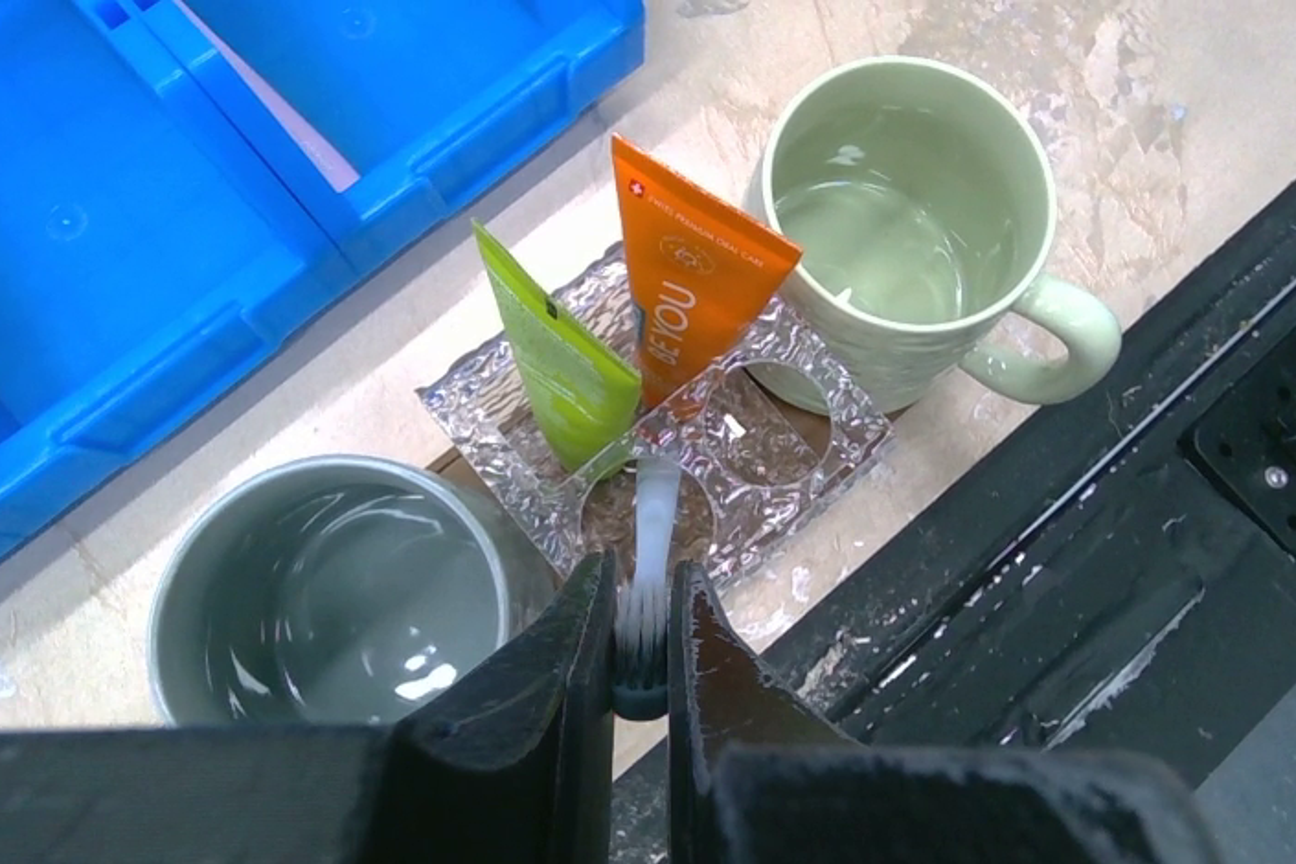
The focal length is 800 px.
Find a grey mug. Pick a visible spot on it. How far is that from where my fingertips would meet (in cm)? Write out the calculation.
Where the fingertips would meet: at (649, 576), depth ≈ 14.8 cm
Grey mug: at (331, 587), depth ≈ 27.1 cm
Ahead = object depth - fingertip depth = 27.1 - 14.8 = 12.3 cm
Right of the fingertips ≈ -11.5 cm
Down from the fingertips ≈ 2.5 cm
Total distance = √(ahead² + right² + down²) = √(12.3² + (-11.5)² + 2.5²) = 17.0 cm
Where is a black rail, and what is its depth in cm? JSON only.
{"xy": [1078, 534], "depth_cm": 33.4}
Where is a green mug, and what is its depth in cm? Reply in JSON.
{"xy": [912, 204], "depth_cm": 31.1}
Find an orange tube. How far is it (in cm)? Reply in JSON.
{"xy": [688, 267], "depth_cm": 18.6}
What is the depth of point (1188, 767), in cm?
31.1
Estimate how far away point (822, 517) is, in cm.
33.1
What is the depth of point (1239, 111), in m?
0.39
